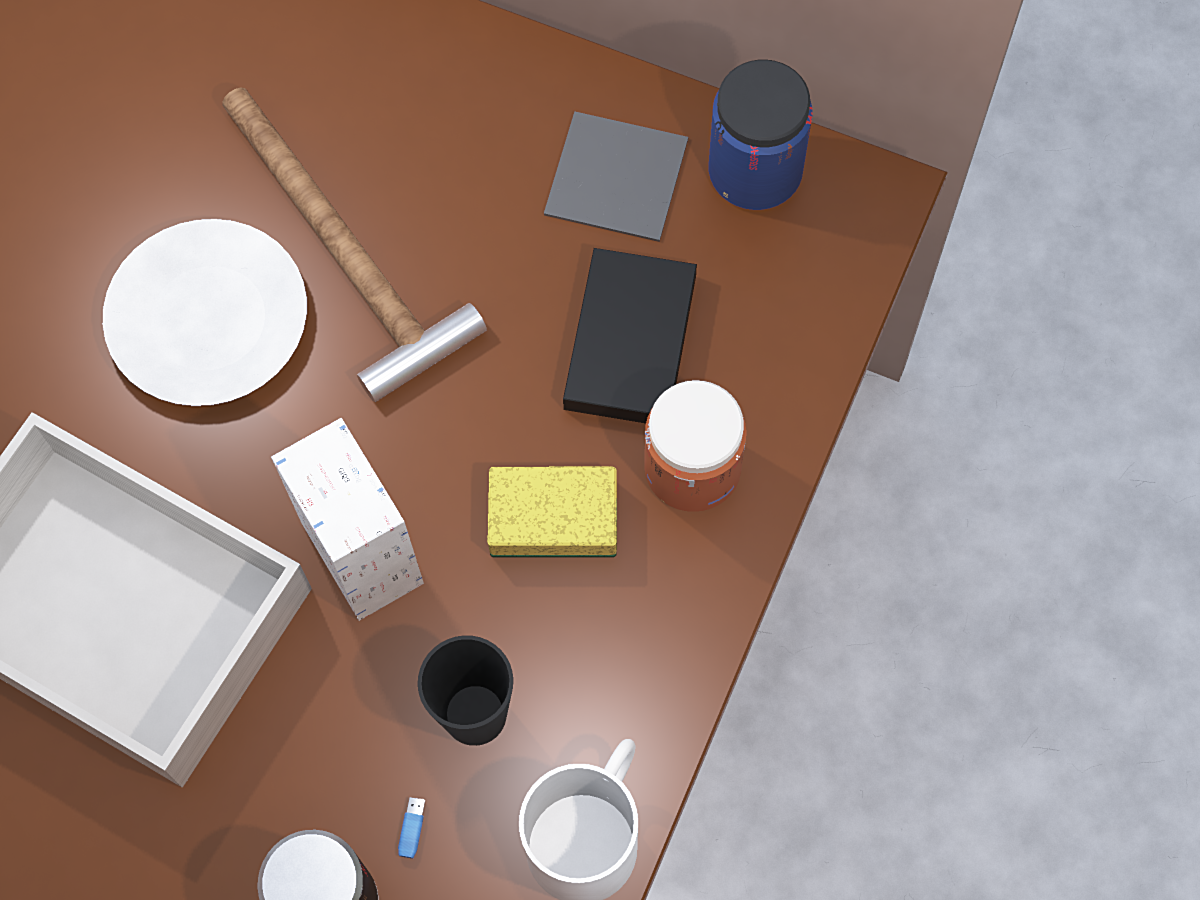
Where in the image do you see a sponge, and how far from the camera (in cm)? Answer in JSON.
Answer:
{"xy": [552, 512], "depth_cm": 163.9}

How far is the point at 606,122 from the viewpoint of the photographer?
5.886 feet

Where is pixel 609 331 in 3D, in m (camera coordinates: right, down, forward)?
(0.008, -0.097, 1.703)

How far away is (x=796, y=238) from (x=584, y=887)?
0.58 metres

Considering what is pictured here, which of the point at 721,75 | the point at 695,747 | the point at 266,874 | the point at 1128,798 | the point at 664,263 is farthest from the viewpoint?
the point at 1128,798

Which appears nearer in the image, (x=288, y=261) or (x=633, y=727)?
(x=633, y=727)

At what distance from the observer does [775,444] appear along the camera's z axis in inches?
66.66

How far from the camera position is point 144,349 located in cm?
171.9

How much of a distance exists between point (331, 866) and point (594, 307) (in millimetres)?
510

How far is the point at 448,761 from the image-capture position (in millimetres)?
1606

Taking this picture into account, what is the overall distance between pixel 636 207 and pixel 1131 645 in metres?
0.85

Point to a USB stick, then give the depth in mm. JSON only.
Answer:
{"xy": [411, 828], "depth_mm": 1580}

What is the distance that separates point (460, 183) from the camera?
1.78 m

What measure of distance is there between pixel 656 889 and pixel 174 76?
38.01 inches

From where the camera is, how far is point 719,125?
1679 millimetres

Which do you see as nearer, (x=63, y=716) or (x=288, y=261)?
(x=63, y=716)

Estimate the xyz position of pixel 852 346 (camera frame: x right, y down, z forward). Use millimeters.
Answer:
(208, -85, 1723)

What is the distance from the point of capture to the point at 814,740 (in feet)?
7.33

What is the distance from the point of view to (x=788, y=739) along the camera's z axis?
2236 mm
